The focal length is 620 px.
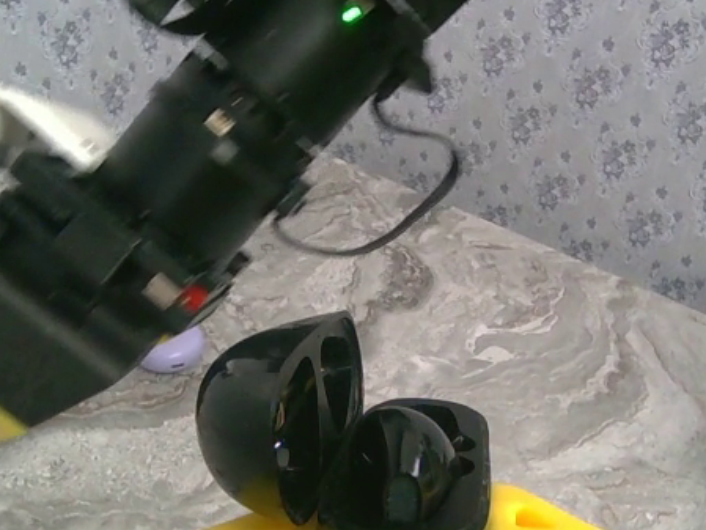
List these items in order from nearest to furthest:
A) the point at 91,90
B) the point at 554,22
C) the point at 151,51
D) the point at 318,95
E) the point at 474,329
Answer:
the point at 318,95 → the point at 474,329 → the point at 554,22 → the point at 91,90 → the point at 151,51

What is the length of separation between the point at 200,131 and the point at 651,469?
1.310 feet

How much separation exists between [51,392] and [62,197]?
6.1 centimetres

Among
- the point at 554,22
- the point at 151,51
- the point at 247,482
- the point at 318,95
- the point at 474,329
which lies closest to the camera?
the point at 247,482

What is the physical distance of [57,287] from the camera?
0.650 ft

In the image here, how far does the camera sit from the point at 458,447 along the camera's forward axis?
3.44 inches

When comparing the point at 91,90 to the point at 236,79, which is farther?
the point at 91,90

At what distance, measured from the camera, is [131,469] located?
0.367 metres

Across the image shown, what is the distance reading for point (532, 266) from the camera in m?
0.651

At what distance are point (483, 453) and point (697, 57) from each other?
2.207 ft

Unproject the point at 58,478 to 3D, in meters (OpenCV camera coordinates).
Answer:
(-0.168, 0.123, 0.354)

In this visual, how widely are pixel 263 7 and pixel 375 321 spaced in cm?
35.2

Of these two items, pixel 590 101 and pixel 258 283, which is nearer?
pixel 258 283

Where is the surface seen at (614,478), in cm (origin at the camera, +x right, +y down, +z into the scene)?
(18.4, 15.1, 41.7)

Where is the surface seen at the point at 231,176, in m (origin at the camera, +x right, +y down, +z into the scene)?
(-0.039, -0.028, 0.206)

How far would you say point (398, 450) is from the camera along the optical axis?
0.070 metres

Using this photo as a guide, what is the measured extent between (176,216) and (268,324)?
301 millimetres

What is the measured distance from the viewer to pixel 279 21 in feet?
0.657

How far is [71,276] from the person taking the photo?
0.648 ft

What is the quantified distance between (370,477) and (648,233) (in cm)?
72.4

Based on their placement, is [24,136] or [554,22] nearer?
[24,136]

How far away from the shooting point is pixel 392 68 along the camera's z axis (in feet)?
0.724

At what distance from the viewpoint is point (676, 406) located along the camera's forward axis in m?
0.493
